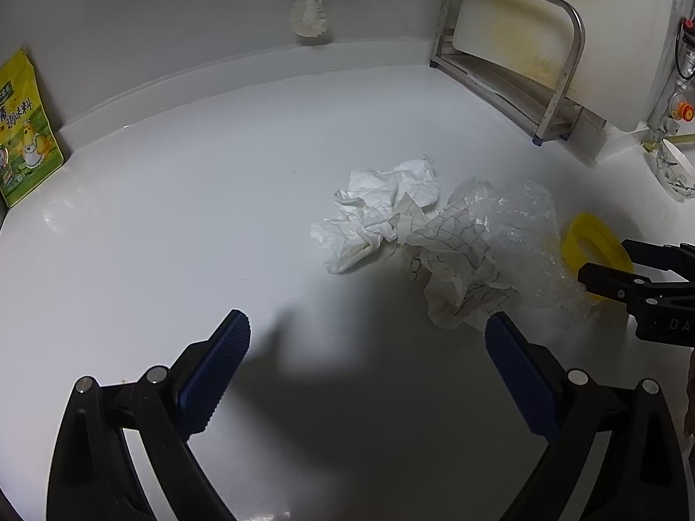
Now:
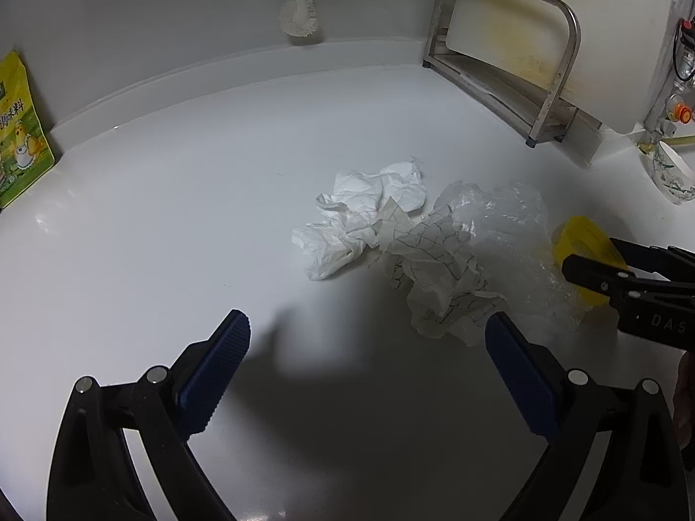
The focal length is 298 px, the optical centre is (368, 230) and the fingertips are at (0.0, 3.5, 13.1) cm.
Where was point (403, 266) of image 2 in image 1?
[420, 258]
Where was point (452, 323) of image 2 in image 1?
[467, 314]
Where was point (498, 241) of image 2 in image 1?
[510, 235]
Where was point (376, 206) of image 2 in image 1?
[391, 202]
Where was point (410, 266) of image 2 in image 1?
[428, 258]
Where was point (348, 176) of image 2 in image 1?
[363, 173]
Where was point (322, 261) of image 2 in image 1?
[340, 255]
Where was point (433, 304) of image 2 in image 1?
[450, 295]
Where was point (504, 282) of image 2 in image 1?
[516, 275]
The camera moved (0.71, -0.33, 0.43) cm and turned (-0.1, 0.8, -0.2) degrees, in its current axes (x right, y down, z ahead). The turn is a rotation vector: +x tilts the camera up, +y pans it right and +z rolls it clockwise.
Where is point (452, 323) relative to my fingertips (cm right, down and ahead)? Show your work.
Same point in image 1: (467, 314)
Lens distortion: too large to triangulate
Depth by eye ≈ 13.6 cm
Right of the camera ≈ 4.1 cm
Down from the camera ≈ 4.5 cm
Offset = (right, down, depth) − fingertips = (4.1, 4.5, 13.6) − (0.0, 3.5, 13.1) = (4.1, 1.0, 0.5) cm
Between the fingers? maybe
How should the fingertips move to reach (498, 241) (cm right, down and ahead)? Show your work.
Same point in image 1: (510, 235)
Lens distortion: small
Without the rotation = (510, 235) rotated by (0.1, -0.8, 0.2) degrees = (505, 235)
Disparity in x = 505 − 498 = 7 px, too small to triangulate
Depth by eye ≈ 15.8 cm
Right of the camera ≈ 7.4 cm
Down from the camera ≈ 0.6 cm
Offset = (right, down, depth) − fingertips = (7.4, 0.6, 15.8) − (0.0, 3.5, 13.1) = (7.4, -2.9, 2.7) cm
Between the fingers? no
